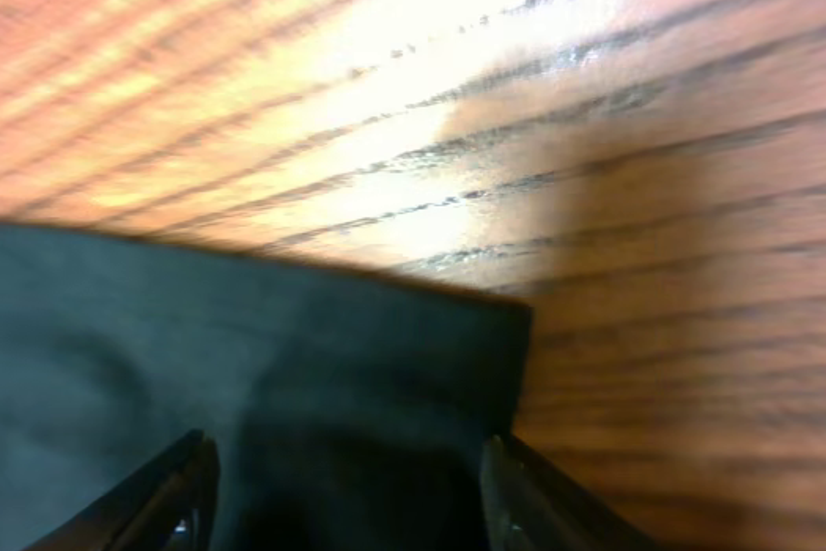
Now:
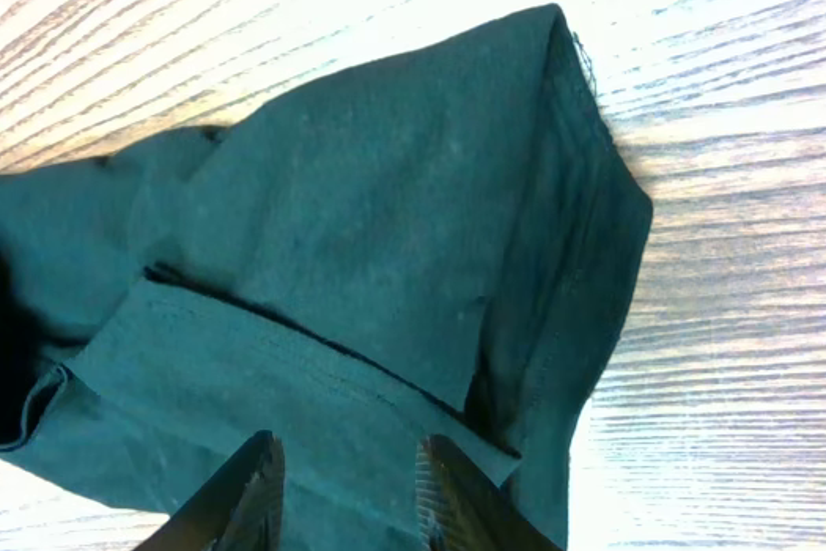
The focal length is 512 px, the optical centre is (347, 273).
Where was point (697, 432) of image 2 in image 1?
out of view
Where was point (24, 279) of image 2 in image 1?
out of view
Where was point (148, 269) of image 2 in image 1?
out of view
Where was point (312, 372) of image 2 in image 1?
out of view
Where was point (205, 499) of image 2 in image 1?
on the gripper
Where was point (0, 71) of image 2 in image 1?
out of view
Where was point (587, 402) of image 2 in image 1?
out of view
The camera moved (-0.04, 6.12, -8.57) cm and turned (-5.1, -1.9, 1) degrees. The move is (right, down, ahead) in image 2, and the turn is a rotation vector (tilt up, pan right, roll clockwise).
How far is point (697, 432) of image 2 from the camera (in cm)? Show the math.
Match in image 1: out of view, so can't triangulate
Estimated depth ≈ 18.3 cm
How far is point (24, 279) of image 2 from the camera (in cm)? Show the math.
Match in image 1: out of view, so can't triangulate
Estimated depth ≈ 25.3 cm
